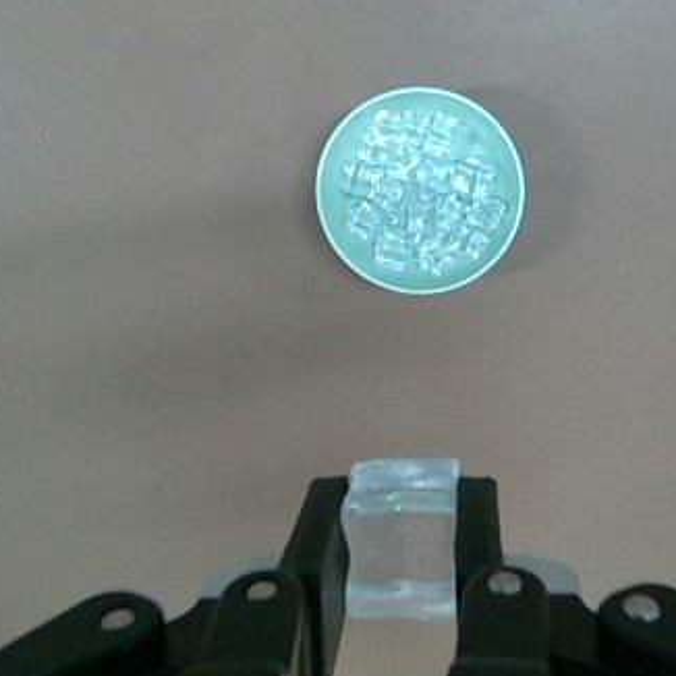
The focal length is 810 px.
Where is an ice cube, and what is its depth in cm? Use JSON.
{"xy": [405, 538], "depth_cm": 14.2}
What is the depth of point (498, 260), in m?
0.576
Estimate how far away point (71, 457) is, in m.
0.608
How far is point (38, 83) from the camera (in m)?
0.556
